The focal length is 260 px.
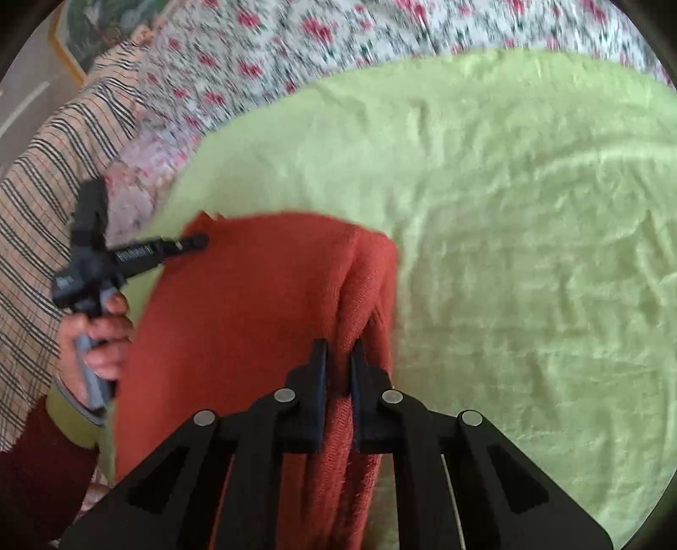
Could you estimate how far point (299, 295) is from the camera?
0.136 meters

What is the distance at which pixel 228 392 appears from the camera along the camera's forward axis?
0.120m

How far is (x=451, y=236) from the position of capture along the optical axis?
0.160 metres

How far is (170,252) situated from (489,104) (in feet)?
1.101

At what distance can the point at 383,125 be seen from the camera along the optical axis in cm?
23.6

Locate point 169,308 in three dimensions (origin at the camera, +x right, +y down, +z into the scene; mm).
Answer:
(-133, 22, 177)

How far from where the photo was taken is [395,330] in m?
0.149

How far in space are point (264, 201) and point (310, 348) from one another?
218 millimetres

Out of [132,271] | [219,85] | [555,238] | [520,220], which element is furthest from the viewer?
[219,85]

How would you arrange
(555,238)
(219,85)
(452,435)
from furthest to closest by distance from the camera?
(219,85) > (555,238) > (452,435)

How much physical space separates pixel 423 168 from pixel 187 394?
0.245 meters

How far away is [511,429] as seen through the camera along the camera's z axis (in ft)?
0.259

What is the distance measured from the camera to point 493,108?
0.174m

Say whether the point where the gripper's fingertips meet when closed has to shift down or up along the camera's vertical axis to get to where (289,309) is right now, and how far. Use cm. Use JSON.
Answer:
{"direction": "up", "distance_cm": 2.2}

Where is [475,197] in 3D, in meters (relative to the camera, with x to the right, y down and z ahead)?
(0.102, -0.061, 0.163)

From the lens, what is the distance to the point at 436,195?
0.605 ft

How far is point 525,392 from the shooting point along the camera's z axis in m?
0.085

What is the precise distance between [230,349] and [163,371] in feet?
0.211

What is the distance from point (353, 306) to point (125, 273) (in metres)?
0.195

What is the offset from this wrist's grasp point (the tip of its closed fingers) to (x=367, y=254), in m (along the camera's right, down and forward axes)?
(0.016, -0.050, 0.009)

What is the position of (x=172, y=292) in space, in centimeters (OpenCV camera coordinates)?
(-13.5, 1.0, 18.8)

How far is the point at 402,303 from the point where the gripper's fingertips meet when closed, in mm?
54

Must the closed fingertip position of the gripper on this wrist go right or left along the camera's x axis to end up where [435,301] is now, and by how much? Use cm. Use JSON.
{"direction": "right", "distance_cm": 5.7}

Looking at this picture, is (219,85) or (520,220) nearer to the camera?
(520,220)

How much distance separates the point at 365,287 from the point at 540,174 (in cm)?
15.8

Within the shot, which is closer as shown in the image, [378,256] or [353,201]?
[378,256]

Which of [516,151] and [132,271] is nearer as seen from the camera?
[516,151]
